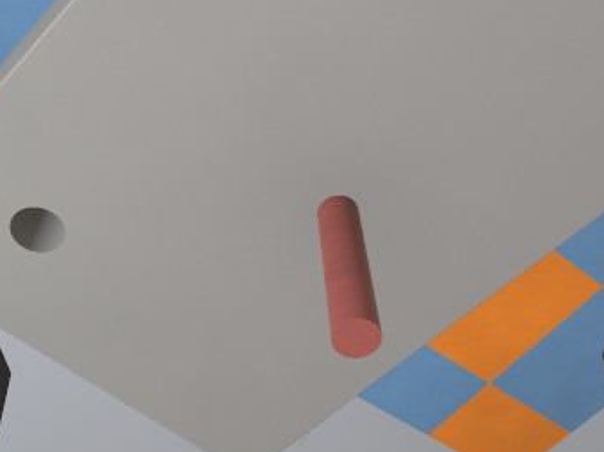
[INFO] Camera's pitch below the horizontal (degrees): 57
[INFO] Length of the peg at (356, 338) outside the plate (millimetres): 41
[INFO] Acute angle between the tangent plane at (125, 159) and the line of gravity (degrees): 90
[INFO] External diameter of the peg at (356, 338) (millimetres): 9
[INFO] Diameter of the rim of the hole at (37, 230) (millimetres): 11
